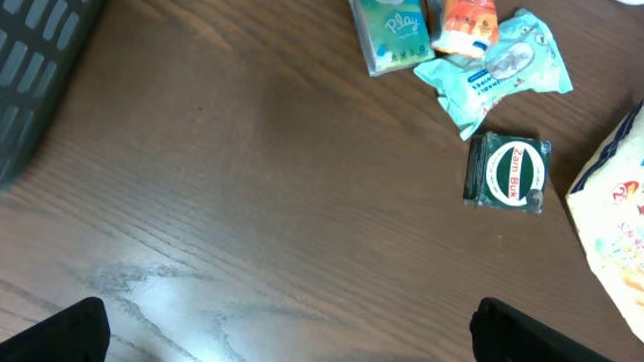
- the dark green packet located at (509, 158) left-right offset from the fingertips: 19.2 centimetres to the right
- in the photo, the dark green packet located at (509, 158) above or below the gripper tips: above
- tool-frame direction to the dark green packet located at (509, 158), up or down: down
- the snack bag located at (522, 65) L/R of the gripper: right
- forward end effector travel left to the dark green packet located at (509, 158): 23.0 centimetres
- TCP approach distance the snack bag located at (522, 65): 24.8 centimetres
